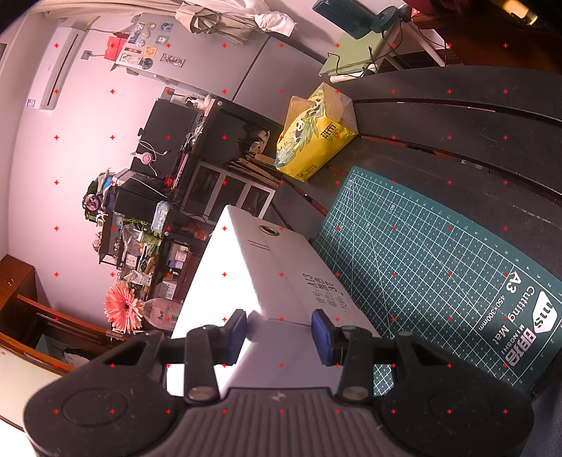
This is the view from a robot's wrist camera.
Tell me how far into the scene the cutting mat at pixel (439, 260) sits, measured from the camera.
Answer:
Depth: 171 mm.
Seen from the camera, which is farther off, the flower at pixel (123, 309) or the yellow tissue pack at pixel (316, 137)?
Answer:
It's the flower.
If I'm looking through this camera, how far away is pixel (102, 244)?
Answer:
1942 mm or so.
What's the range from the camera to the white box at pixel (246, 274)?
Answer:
I'd estimate 167 mm.
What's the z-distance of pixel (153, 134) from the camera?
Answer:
The depth is 1662 mm.
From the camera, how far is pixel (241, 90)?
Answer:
Estimated at 1294 mm.
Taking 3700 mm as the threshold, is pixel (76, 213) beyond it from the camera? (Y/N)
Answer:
N
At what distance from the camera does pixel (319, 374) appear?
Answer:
141 mm from the camera.
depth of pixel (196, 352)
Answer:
Its depth is about 75 mm.
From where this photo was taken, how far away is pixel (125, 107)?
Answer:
I'd estimate 1548 mm.
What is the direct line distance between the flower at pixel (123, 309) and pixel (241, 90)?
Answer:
My estimate is 1367 mm.
